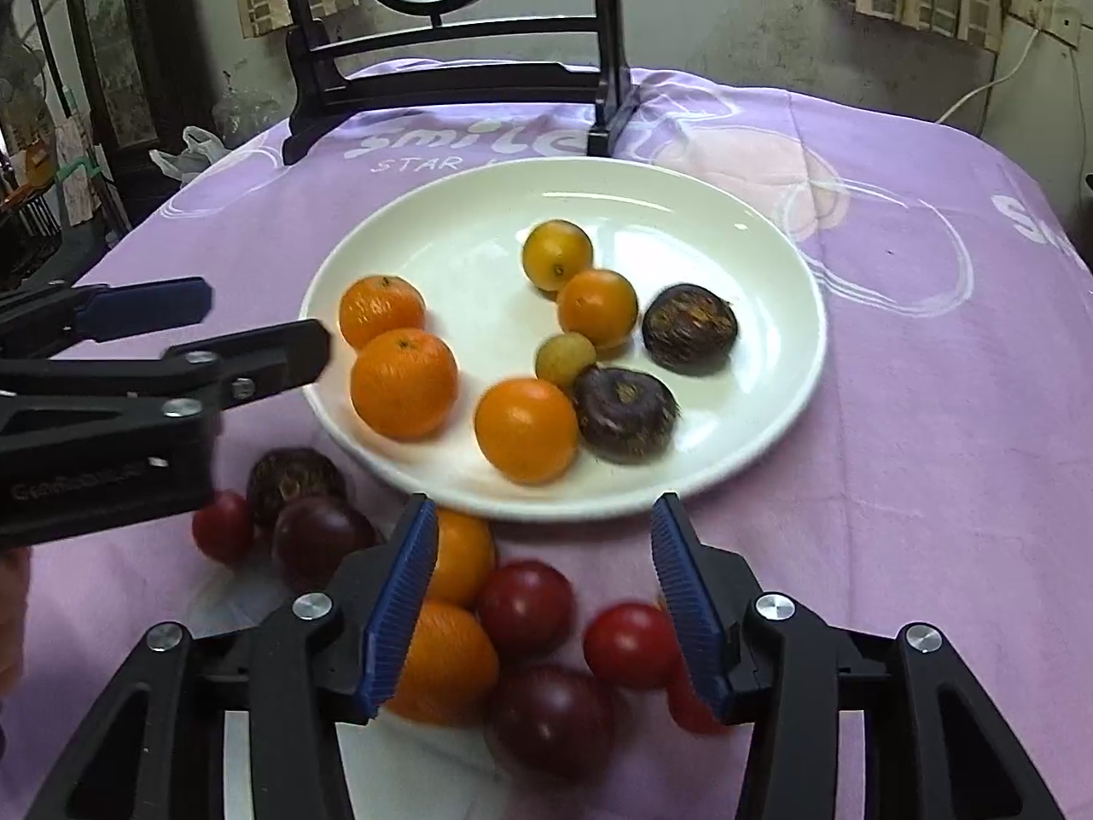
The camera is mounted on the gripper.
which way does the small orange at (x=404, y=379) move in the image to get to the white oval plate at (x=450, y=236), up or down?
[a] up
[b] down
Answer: a
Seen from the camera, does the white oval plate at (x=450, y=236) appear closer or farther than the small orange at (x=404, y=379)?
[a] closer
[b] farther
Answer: b
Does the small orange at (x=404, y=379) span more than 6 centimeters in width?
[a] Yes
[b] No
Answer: b
